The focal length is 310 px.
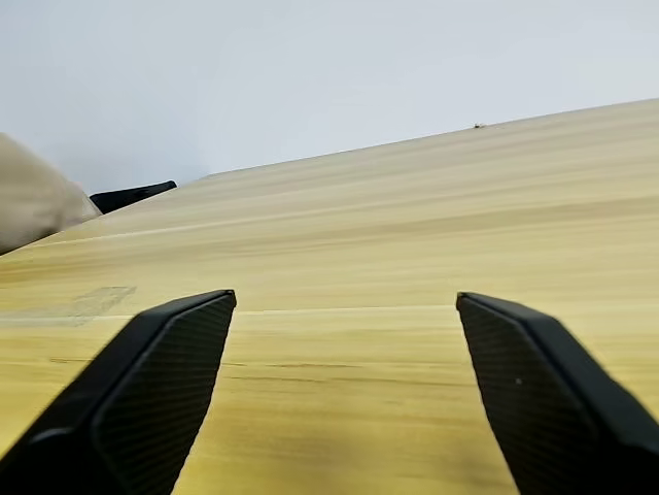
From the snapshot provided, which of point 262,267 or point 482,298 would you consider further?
point 262,267

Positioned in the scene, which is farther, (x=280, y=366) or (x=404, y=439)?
(x=280, y=366)

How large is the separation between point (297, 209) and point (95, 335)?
24.7 centimetres

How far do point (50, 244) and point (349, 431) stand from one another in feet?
1.770

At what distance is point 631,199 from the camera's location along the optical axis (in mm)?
255

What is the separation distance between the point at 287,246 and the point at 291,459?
206mm

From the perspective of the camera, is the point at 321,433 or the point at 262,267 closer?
the point at 321,433

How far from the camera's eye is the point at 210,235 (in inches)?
14.71

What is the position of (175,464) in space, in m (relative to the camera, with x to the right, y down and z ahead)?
(-0.034, 0.042, 0.067)

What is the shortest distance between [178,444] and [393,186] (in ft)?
1.275

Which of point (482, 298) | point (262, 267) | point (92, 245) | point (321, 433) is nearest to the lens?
point (482, 298)

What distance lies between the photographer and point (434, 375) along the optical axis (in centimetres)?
14.1

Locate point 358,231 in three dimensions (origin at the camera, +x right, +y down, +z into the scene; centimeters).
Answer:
(2.3, -3.6, 30.3)

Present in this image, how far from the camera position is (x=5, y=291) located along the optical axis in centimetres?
33.1

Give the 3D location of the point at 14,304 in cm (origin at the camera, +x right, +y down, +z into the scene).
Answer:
(-30.6, 3.4, 29.4)

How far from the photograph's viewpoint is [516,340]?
0.067 meters

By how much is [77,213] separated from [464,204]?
0.697m

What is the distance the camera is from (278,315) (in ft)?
0.671

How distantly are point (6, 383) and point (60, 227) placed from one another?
50.7cm

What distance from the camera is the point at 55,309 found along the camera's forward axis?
26.8 cm

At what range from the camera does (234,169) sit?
781 mm

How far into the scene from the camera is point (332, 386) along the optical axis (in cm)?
14.6

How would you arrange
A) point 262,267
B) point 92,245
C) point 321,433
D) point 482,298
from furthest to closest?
point 92,245 → point 262,267 → point 321,433 → point 482,298
